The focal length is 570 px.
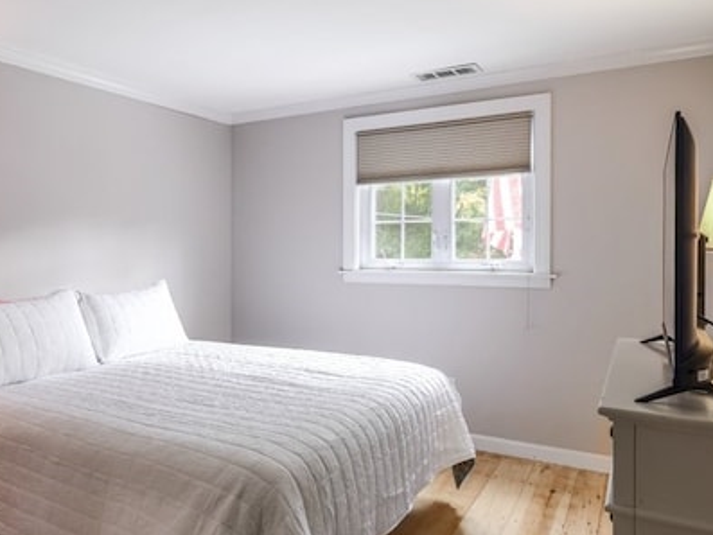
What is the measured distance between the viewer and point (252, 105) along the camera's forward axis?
424 centimetres

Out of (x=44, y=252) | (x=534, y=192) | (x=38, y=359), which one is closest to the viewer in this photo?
(x=38, y=359)

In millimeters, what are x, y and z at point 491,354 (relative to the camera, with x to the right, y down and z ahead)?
(824, 547, 3785)

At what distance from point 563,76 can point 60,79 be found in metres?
2.97

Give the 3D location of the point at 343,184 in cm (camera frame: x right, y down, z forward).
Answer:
(-11, -61, 417)

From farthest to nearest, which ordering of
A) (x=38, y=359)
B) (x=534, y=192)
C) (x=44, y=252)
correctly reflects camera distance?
(x=534, y=192)
(x=44, y=252)
(x=38, y=359)

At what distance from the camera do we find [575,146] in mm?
3563

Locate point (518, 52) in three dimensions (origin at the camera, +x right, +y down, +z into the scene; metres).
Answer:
(0.87, -1.19, 3.32)

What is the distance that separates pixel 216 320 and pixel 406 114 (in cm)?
213

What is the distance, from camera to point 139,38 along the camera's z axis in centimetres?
280

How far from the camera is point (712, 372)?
4.86ft

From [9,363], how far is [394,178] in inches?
103

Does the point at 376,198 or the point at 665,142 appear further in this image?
the point at 376,198

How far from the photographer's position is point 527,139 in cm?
367

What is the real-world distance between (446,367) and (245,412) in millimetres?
2027

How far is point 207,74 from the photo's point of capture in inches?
136

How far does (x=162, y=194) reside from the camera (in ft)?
12.9

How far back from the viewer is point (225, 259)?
4.58 meters

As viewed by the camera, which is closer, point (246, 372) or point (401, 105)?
point (246, 372)

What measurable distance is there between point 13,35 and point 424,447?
2815 mm

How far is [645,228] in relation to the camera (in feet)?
11.3

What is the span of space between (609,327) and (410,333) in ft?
3.86

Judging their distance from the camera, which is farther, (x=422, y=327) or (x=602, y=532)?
(x=422, y=327)
